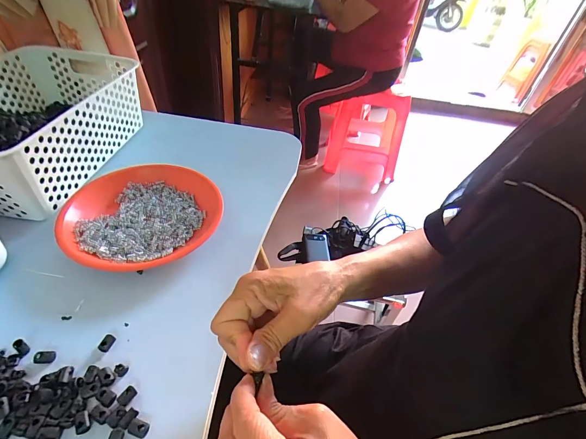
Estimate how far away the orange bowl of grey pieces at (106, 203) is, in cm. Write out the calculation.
Opposite edges: (55, 238), (222, 197)
True size ≈ 23.2 cm
Size in the image = √((222 - 55)² + (238 - 197)²) = 172 px
Focal length ≈ 310 px
Depth = focal length · true size / size in the image = 310 · 23.2 / 172 = 41.8 cm
